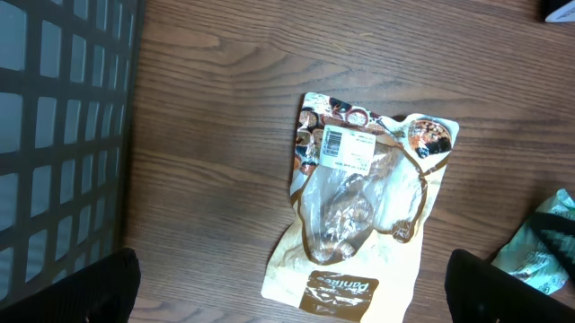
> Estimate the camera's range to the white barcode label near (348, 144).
275 millimeters
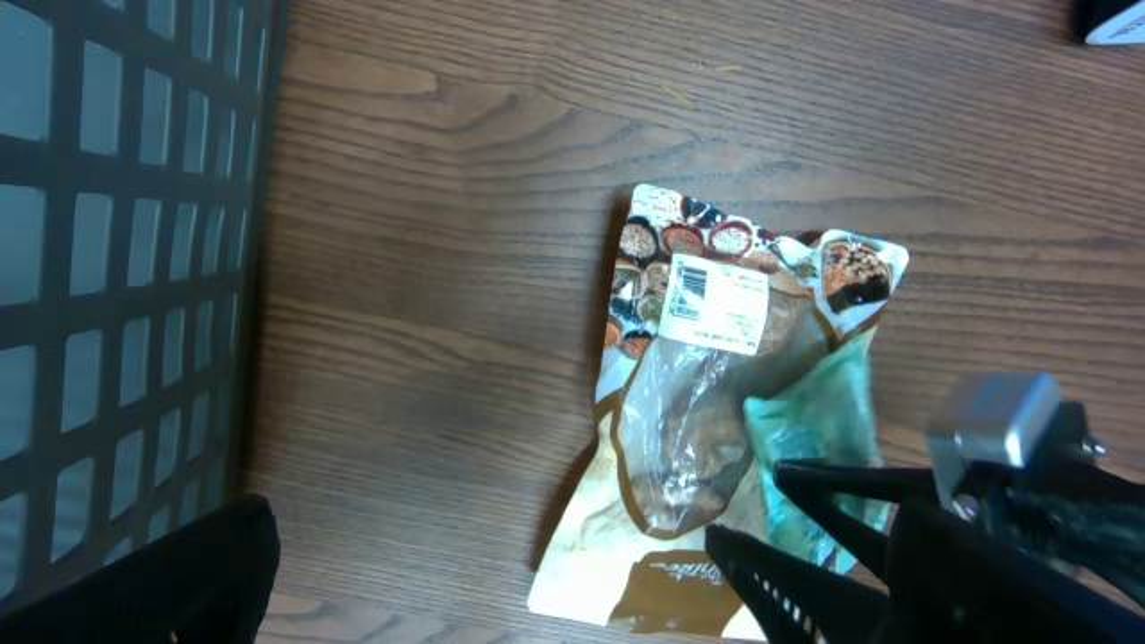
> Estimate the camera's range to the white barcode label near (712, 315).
275 millimeters
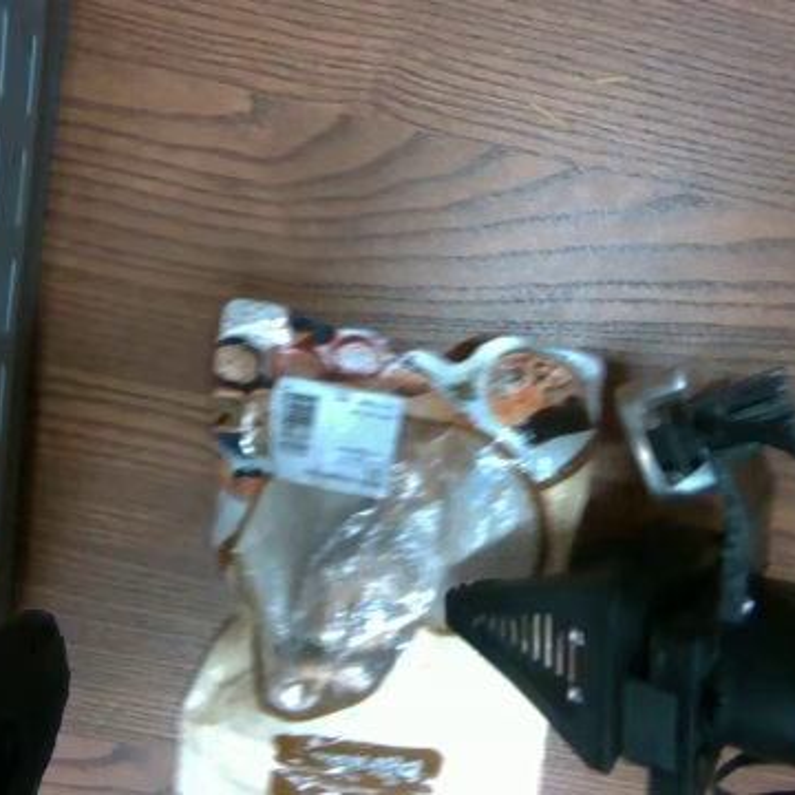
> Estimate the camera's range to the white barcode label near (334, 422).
277 millimeters
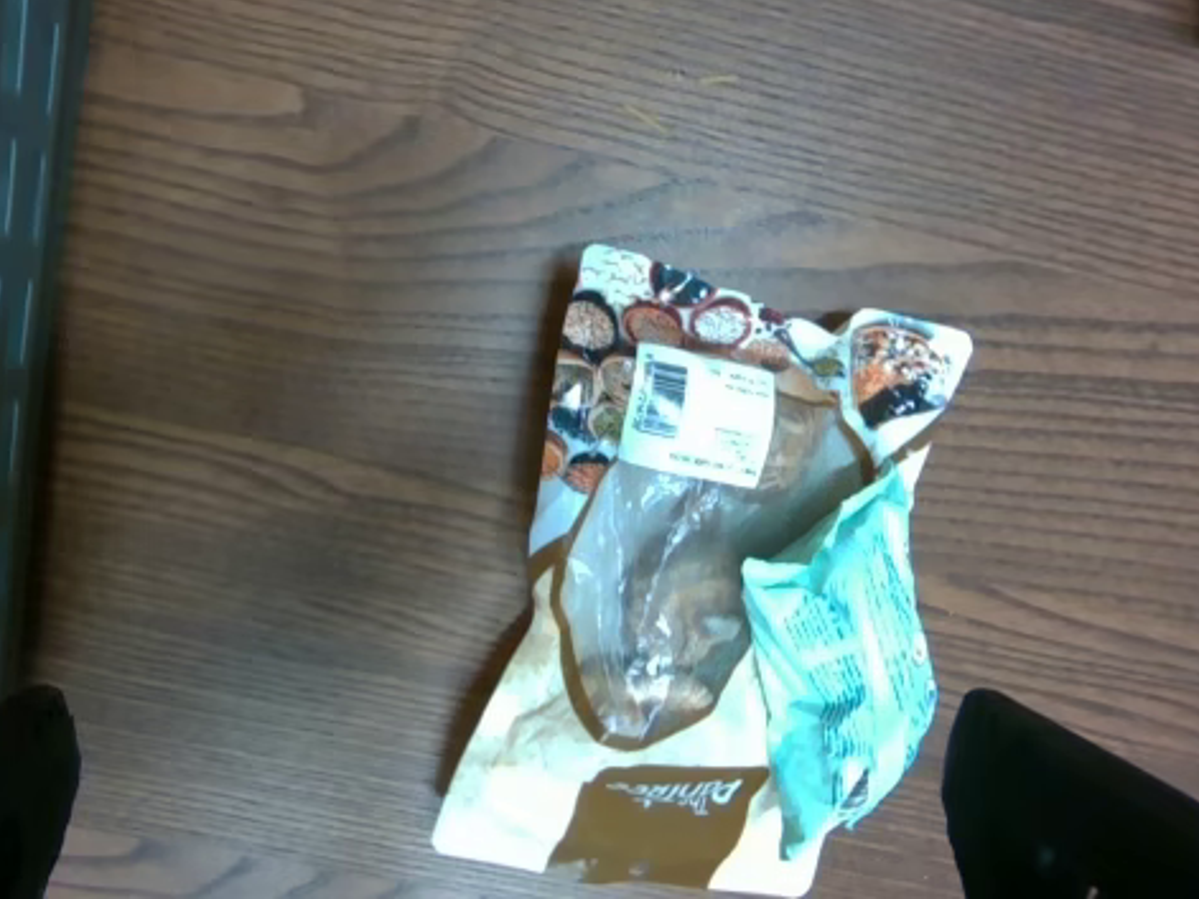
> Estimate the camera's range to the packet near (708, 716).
293 millimeters
